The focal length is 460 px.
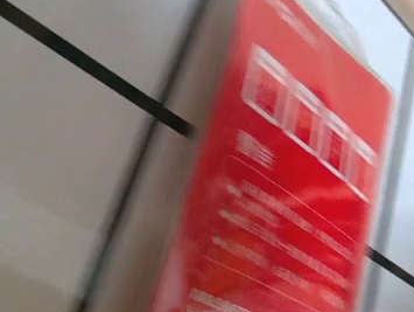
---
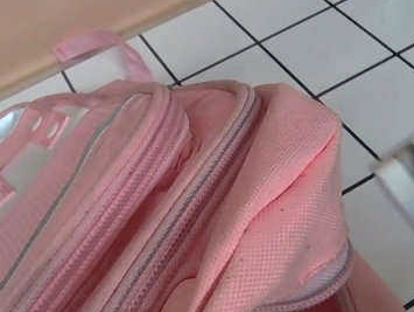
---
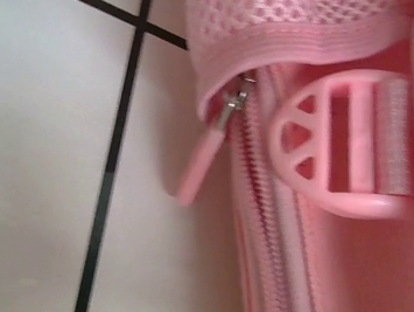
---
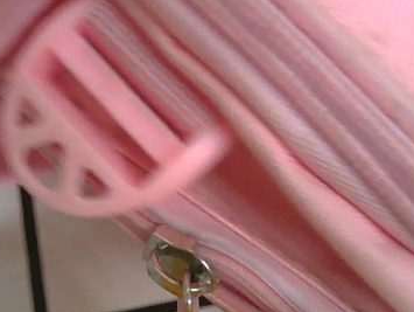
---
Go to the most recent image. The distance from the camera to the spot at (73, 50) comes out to 2.6 inches.
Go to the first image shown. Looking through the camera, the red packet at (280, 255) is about 4.7 inches away.
